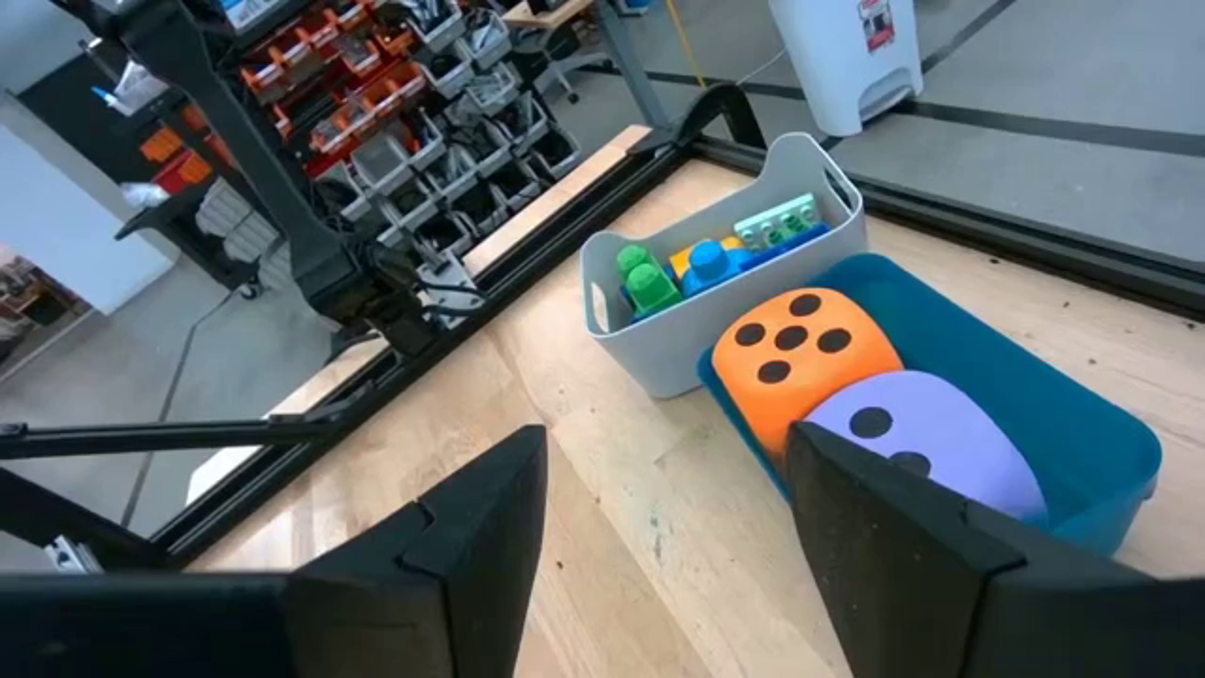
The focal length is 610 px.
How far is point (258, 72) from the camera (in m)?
1.91
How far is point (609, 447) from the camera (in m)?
0.45
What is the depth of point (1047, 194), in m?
1.48
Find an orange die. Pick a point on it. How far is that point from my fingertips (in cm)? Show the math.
Where the fingertips would meet: at (663, 445), depth ≈ 10.9 cm
Orange die: at (804, 345), depth ≈ 30.7 cm
Forward = object depth - fingertip depth = 30.7 - 10.9 = 19.8 cm
Right of the fingertips ≈ 9.1 cm
Down from the fingertips ≈ -1.7 cm
Distance = sqrt(forward^2 + right^2 + down^2) = sqrt(19.8^2 + 9.1^2 + (-1.7)^2) = 21.9 cm
